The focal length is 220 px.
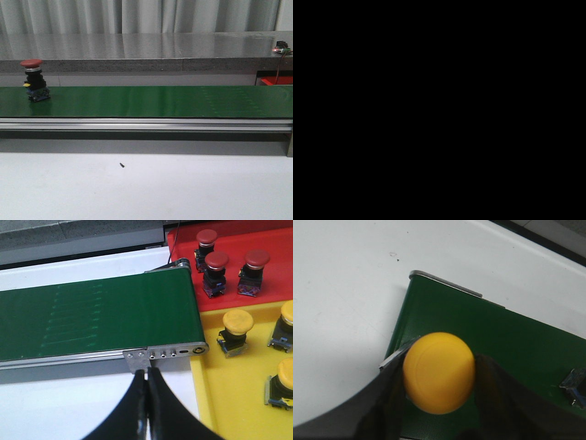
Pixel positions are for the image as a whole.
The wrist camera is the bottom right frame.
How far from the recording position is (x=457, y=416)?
0.22m

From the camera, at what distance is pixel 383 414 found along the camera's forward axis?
0.08 metres

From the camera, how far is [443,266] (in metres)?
0.32

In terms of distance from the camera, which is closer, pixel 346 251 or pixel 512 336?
pixel 512 336

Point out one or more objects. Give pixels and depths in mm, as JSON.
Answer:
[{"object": "yellow button", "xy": [438, 372], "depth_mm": 111}]

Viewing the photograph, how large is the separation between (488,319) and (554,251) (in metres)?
0.24

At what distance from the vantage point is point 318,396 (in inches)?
9.52

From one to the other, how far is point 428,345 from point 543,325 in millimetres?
202

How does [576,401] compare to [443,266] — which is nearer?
[576,401]

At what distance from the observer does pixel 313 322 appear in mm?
254

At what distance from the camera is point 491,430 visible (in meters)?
0.10

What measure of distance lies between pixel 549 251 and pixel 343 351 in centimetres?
36.5

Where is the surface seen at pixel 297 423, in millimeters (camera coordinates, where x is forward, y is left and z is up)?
(231, 146, -106)

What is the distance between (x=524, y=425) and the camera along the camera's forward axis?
6.8 centimetres

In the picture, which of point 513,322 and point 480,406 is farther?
point 513,322

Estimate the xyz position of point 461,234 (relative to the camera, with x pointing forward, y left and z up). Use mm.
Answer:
(341, -32, 128)

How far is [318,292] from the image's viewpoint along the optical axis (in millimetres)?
261

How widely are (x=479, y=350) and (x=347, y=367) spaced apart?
15.0cm
